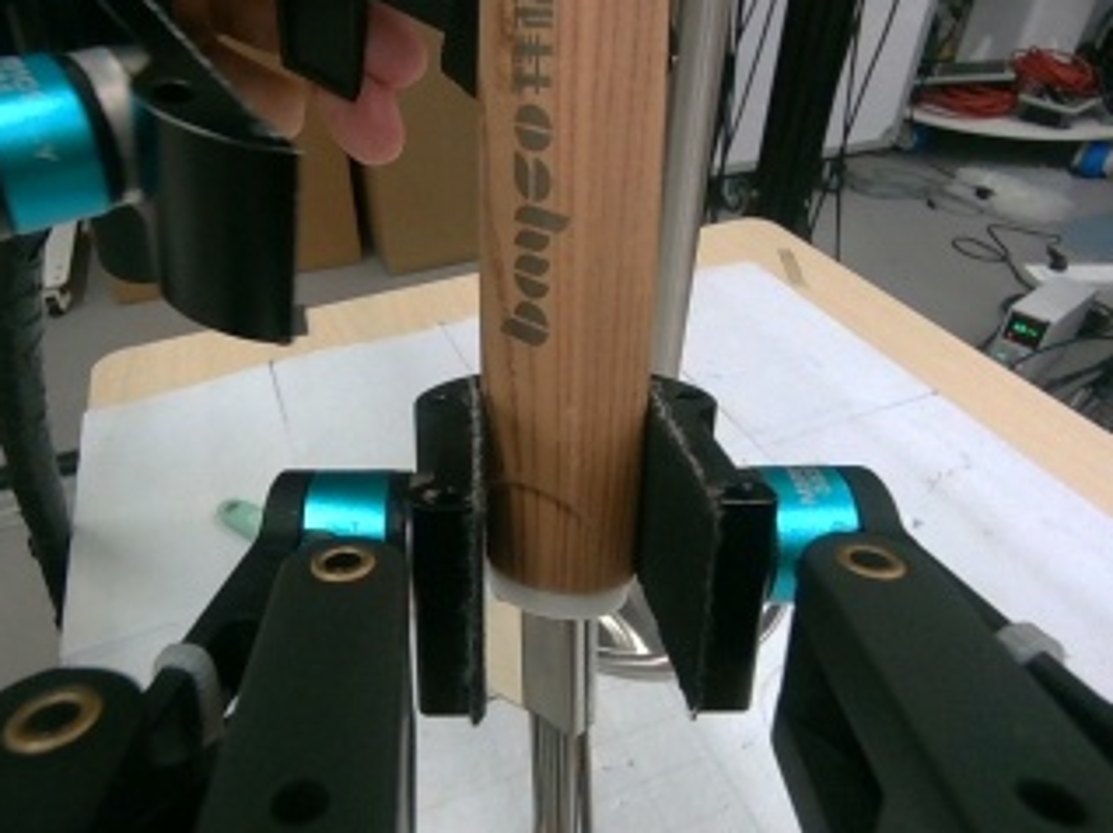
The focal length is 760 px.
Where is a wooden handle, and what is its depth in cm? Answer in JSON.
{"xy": [575, 47], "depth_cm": 8.0}
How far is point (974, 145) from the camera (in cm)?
243.9
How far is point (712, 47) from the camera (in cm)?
23.0
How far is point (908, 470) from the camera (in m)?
0.413
